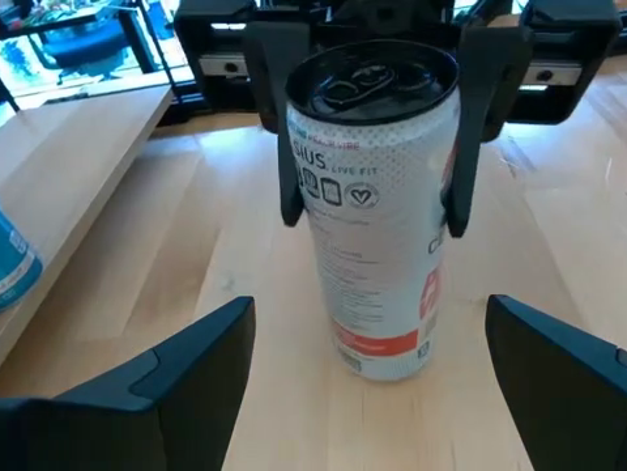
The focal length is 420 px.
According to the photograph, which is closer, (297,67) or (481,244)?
(297,67)

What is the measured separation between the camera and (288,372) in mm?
235

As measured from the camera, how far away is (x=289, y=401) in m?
0.222

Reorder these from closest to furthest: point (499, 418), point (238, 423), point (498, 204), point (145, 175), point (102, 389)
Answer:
1. point (102, 389)
2. point (499, 418)
3. point (238, 423)
4. point (498, 204)
5. point (145, 175)

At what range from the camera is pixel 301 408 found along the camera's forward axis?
0.716ft

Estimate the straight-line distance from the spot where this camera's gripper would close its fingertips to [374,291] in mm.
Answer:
53

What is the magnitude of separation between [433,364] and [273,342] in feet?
0.302

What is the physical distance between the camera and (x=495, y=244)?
276 mm

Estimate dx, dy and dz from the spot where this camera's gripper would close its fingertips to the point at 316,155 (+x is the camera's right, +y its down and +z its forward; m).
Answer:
(-0.012, -0.044, 0.017)

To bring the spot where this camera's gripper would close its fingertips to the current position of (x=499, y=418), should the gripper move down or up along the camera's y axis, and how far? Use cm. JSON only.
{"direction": "down", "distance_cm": 6.6}

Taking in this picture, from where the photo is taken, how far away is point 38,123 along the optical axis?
18.32 inches

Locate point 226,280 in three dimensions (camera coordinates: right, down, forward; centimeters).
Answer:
(-6.0, 3.2, 29.7)

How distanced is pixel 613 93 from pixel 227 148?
0.372 meters

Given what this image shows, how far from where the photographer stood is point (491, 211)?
11.76 inches

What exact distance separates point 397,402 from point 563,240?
0.154 meters

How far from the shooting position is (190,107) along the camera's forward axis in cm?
49.7

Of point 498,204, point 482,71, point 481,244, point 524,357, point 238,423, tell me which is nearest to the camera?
point 524,357

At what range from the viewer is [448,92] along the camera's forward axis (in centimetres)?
12.2

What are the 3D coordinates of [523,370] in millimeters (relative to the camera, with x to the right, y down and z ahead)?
(42, 27, 84)

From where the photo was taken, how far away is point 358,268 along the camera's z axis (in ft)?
0.503

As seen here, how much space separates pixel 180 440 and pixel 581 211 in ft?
0.988

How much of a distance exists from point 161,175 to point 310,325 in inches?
9.74

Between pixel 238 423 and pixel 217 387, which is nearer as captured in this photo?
pixel 217 387

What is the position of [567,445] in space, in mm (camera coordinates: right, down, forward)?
(44, 36, 71)

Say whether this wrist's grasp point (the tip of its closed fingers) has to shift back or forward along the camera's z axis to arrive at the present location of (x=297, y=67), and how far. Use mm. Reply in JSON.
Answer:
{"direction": "forward", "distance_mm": 30}

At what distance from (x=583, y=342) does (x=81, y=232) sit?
321 mm
